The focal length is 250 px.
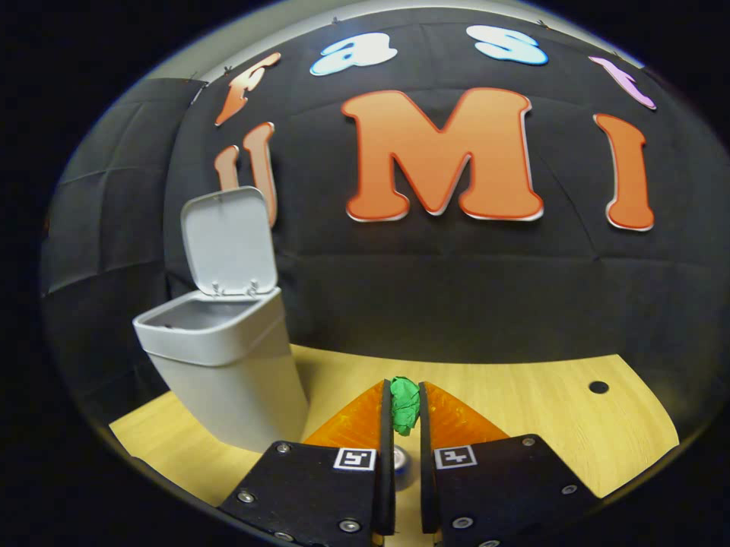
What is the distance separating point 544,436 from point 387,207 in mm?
555

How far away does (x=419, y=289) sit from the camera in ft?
1.533

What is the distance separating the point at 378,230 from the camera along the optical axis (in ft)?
1.483

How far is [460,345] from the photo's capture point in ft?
1.602

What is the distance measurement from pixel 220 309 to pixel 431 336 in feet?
1.458

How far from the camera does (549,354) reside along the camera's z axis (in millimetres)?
420

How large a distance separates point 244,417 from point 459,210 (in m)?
0.498

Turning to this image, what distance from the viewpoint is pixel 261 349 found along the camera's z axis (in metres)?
0.277

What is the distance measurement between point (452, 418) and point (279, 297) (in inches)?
11.94

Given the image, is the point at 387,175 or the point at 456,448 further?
the point at 387,175

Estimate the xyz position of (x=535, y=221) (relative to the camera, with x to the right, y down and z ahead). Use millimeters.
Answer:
(297, -109, 342)

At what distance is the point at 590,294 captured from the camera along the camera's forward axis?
33.8 cm

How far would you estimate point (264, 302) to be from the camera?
11.80 inches

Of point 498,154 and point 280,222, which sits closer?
point 498,154

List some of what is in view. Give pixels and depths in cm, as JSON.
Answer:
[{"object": "bin", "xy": [227, 372], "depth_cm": 23.5}, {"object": "green crumpled paper", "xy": [405, 403], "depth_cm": 12.0}]

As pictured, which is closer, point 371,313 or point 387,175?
point 387,175

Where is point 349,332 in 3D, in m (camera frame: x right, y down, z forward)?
(-0.040, 0.162, 0.574)

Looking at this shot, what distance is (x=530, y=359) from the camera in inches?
17.42
